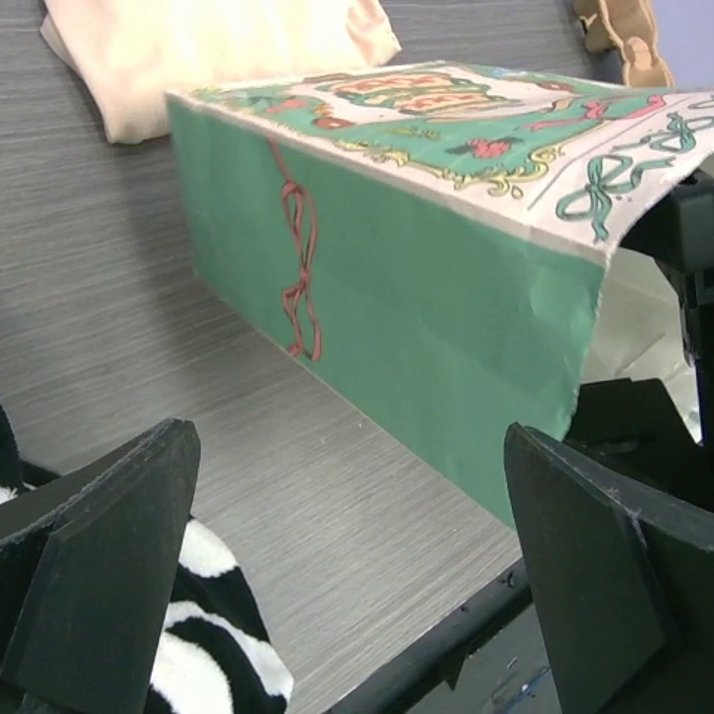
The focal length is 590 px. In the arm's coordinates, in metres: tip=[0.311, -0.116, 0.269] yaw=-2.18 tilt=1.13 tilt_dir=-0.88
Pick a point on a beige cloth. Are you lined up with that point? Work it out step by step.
Beige cloth: at (134, 51)
Going straight down, the gripper lands at: (146, 452)
Error right in the image ≈ -0.031 m
Error up in the image ≈ 0.248 m
Image right, in the arm's axes = (cos(yaw), sin(yaw)) = (cos(-2.18), sin(-2.18)) = (-0.572, -0.820)
Image up, in the arm's axes = (-sin(yaw), cos(yaw)) = (0.820, -0.572)
Move = error right × image right + error up × image up = -0.031 × (-0.572, -0.820) + 0.248 × (0.820, -0.572) = (0.221, -0.116) m
New position = tip + move = (0.311, -0.116) + (0.221, -0.116) = (0.532, -0.232) m
Length of the move = √(0.221² + (-0.116)²) = 0.250 m
Lined up (within 0.02 m)? 0.250 ≥ 0.02, so no
